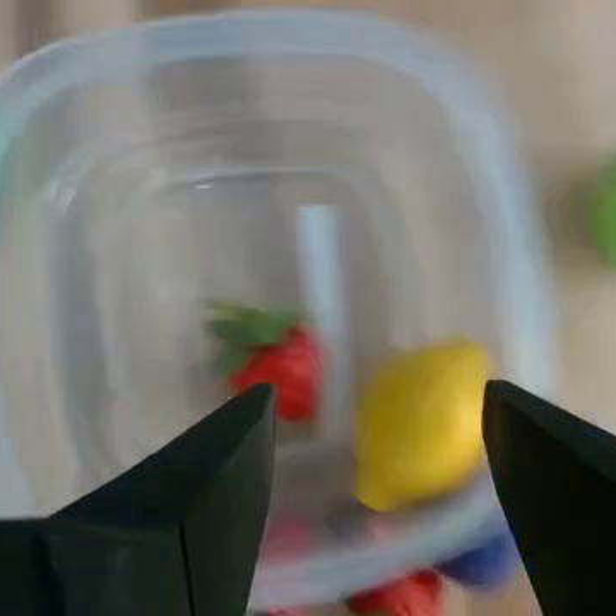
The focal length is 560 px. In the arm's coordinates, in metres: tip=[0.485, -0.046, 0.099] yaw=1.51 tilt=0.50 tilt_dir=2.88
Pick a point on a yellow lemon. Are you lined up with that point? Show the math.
Yellow lemon: at (418, 420)
Where the gripper would land: (333, 395)
Offset right in the picture: about 0.021 m
Offset up in the picture: about -0.007 m
Picture right, in the arm's axes = (cos(yaw), sin(yaw)) = (cos(1.51), sin(1.51)) = (0.061, 0.998)
Picture up, in the arm's axes = (-sin(yaw), cos(yaw)) = (-0.998, 0.061)
Move = offset right * picture right + offset up * picture up = 0.021 * (0.061, 0.998) + (-0.007) * (-0.998, 0.061) = (0.008, 0.021) m
Target = tip + move = (0.485, -0.046) + (0.008, 0.021) = (0.493, -0.025) m
Distance to move = sqrt(0.008^2 + 0.021^2) = 0.022 m
Lined up (within 0.02 m)? 0.022 >= 0.02, so no
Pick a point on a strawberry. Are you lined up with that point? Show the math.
Strawberry: at (274, 370)
Where the gripper would land: (333, 395)
Offset right in the picture: about -0.023 m
Offset up in the picture: about 0.009 m
Picture right, in the arm's axes = (cos(yaw), sin(yaw)) = (cos(1.51), sin(1.51)) = (0.061, 0.998)
Picture up, in the arm's axes = (-sin(yaw), cos(yaw)) = (-0.998, 0.061)
Move = offset right * picture right + offset up * picture up = -0.023 * (0.061, 0.998) + 0.009 * (-0.998, 0.061) = (-0.010, -0.022) m
Target = tip + move = (0.485, -0.046) + (-0.010, -0.022) = (0.475, -0.068) m
Distance to move = sqrt((-0.010)^2 + (-0.022)^2) = 0.024 m
Lined up (within 0.02 m)? 0.024 >= 0.02, so no
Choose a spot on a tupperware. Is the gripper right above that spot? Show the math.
Tupperware: at (238, 293)
Where the gripper would land: (333, 395)
Offset right in the picture: about -0.036 m
Offset up in the picture: about 0.038 m
Picture right, in the arm's axes = (cos(yaw), sin(yaw)) = (cos(1.51), sin(1.51)) = (0.061, 0.998)
Picture up, in the arm's axes = (-sin(yaw), cos(yaw)) = (-0.998, 0.061)
Move = offset right * picture right + offset up * picture up = -0.036 * (0.061, 0.998) + 0.038 * (-0.998, 0.061) = (-0.040, -0.034) m
Target = tip + move = (0.485, -0.046) + (-0.040, -0.034) = (0.445, -0.080) m
Distance to move = sqrt((-0.040)^2 + (-0.034)^2) = 0.052 m
Lined up (within 0.02 m)? 0.052 >= 0.02, so no
